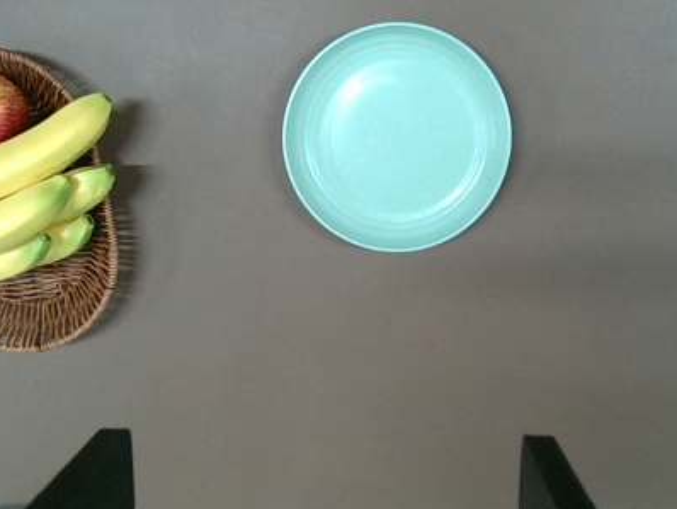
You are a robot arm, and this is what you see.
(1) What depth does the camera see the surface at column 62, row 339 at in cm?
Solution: Approx. 63.6 centimetres.
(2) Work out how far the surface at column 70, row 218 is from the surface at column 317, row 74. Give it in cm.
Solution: Approx. 24.7 centimetres.
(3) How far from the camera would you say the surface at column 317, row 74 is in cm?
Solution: Approx. 56.8 centimetres.
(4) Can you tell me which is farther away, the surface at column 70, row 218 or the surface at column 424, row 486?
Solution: The surface at column 424, row 486.
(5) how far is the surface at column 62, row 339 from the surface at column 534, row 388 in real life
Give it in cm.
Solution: Approx. 45.5 centimetres.
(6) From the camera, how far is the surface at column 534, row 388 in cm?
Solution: Approx. 64.3 centimetres.
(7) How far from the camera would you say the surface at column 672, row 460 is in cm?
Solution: Approx. 65.1 centimetres.
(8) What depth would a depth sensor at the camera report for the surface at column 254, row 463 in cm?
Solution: Approx. 68.6 centimetres.
